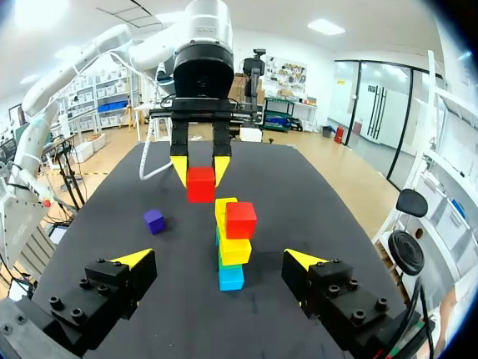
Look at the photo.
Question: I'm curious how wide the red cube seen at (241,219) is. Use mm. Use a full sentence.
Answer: For the red cube seen at (241,219), the width is 31 millimeters.

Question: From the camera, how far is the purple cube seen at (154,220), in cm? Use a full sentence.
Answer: The depth of the purple cube seen at (154,220) is 28.7 centimeters.

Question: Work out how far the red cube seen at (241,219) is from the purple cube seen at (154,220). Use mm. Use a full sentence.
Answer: The estimated distance from the purple cube seen at (154,220) to the red cube seen at (241,219) is 178 millimeters.

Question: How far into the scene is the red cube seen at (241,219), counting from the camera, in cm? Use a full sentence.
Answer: Measured from the camera, the red cube seen at (241,219) is 17.9 centimeters away.

